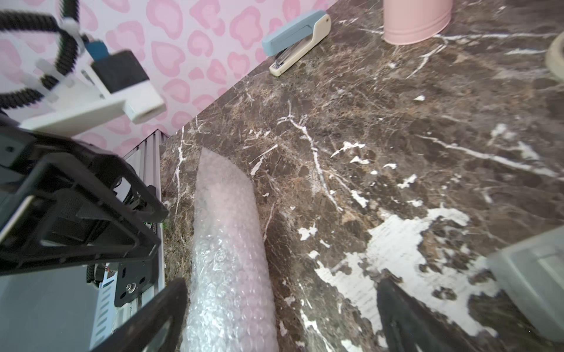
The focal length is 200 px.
What distance separates the surface at [492, 94] from the camera? No need to be exact.
8 inches
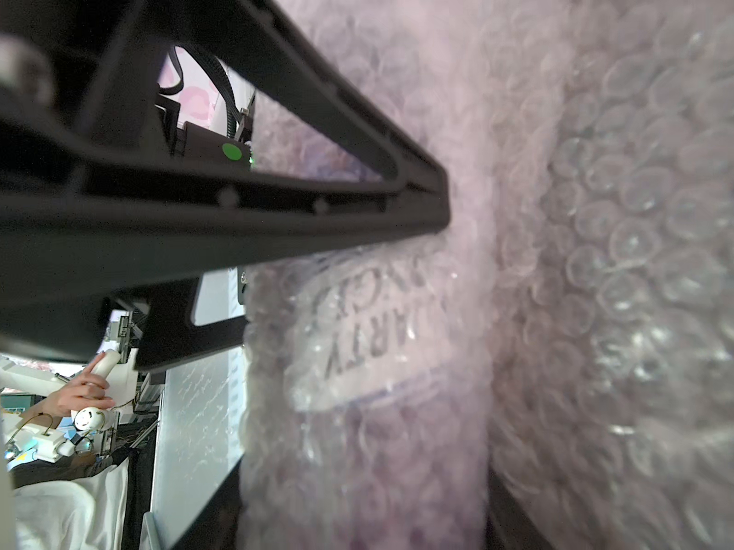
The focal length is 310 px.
What distance separates the surface at [632, 93] from the camera? No need to be exact.
3 inches
